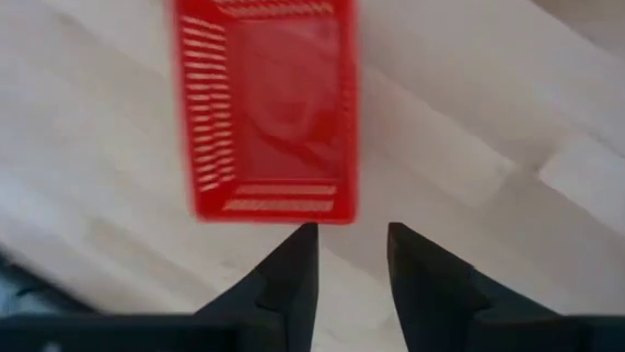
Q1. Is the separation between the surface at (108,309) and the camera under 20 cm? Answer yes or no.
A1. No

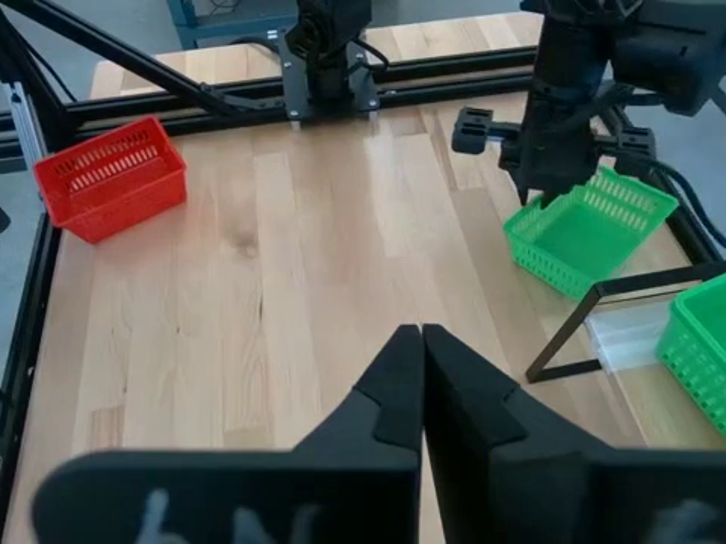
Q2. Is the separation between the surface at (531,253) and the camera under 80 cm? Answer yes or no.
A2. Yes

